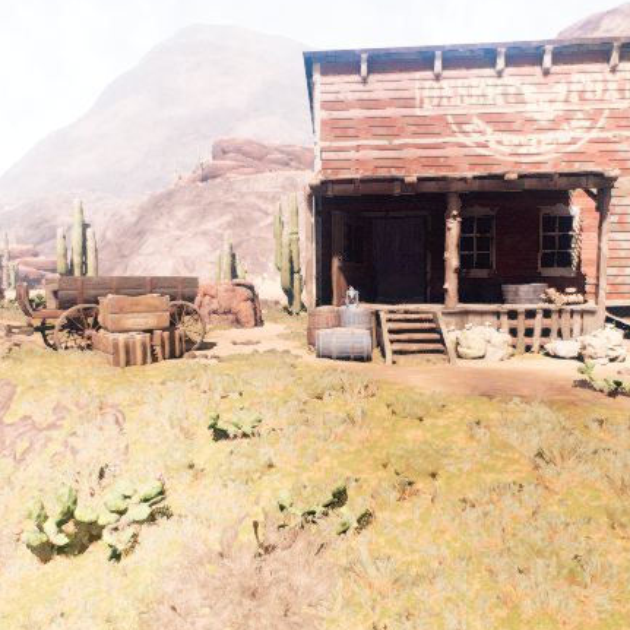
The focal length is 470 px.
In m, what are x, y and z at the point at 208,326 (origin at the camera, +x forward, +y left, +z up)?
(14.25, 3.28, -0.38)

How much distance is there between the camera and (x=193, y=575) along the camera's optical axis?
361 centimetres

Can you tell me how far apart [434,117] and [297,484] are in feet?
33.4

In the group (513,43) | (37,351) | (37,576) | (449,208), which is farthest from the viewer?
(513,43)

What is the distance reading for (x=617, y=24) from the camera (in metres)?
49.0

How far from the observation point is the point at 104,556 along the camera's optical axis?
4.21 metres

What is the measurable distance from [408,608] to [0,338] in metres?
9.32

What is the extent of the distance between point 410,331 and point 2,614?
835 centimetres

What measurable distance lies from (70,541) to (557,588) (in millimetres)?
4239

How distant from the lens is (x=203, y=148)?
80.4 metres

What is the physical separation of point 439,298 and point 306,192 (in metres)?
4.47

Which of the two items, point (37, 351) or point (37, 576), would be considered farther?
point (37, 351)

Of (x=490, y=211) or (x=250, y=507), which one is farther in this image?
(x=490, y=211)

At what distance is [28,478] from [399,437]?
439cm

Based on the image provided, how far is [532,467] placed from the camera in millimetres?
4855

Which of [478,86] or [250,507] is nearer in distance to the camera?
[250,507]

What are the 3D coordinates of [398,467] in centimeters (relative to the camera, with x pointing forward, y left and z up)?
(503, -90, -165)

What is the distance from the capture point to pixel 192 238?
44.4 metres

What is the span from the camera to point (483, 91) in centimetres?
1177

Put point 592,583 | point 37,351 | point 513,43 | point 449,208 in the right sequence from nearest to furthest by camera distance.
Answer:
point 592,583, point 37,351, point 449,208, point 513,43

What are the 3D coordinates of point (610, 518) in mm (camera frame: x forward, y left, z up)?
(4006, -2520, -1744)

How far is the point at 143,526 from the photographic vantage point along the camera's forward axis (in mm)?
4424

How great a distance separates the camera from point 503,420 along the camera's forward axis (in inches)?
220
